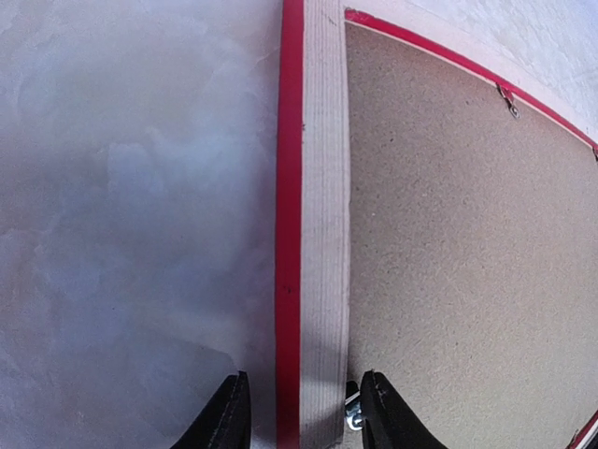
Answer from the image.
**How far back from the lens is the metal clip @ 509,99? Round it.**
15 centimetres.

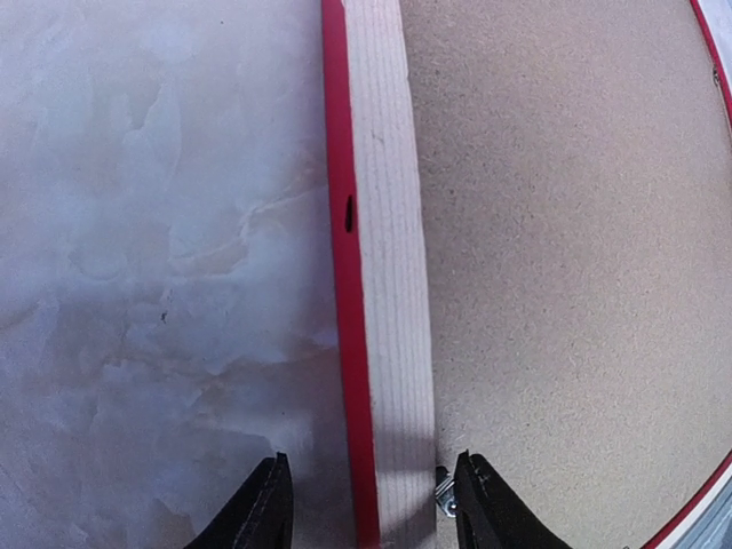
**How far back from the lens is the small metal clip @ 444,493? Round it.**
10 centimetres.

